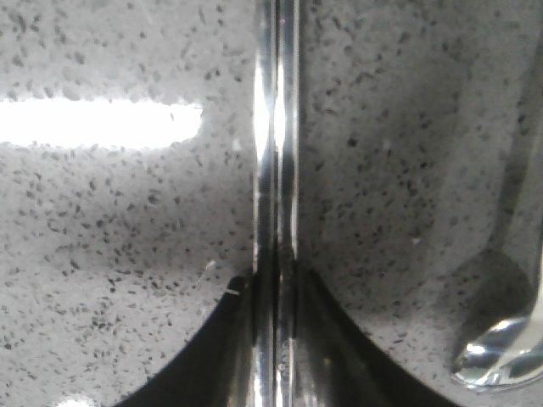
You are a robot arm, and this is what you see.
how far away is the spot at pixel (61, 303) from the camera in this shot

12.3 cm.

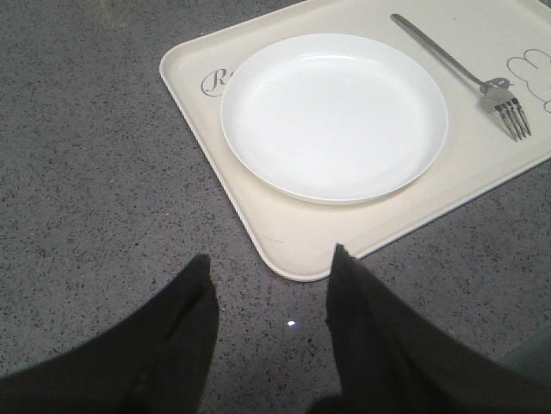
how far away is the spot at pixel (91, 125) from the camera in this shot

36.8 cm.

